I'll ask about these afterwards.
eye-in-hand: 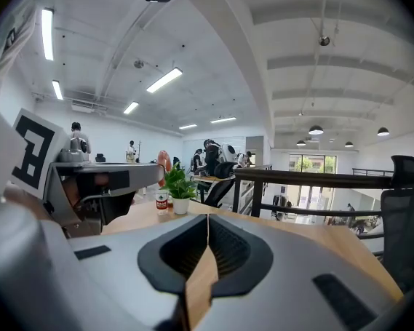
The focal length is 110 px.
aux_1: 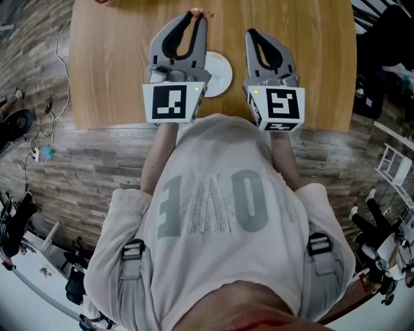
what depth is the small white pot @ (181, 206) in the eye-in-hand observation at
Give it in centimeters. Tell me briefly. 58 cm from the camera.
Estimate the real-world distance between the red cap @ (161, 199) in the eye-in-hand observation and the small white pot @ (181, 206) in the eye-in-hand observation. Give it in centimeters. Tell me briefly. I'd say 12 cm.
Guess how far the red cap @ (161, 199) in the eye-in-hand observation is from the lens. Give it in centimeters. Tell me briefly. 54 cm or so.
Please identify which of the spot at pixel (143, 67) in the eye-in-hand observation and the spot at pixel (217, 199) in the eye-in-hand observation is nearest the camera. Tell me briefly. The spot at pixel (217, 199) in the eye-in-hand observation is nearer.
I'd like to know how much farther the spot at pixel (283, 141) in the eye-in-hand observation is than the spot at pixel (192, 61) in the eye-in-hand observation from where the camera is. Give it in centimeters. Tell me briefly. The spot at pixel (283, 141) in the eye-in-hand observation is farther by 338 cm.
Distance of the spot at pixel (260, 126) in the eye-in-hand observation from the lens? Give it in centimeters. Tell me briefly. Roughly 466 cm.
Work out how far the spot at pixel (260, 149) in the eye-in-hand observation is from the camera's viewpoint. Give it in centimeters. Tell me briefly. 481 cm from the camera.
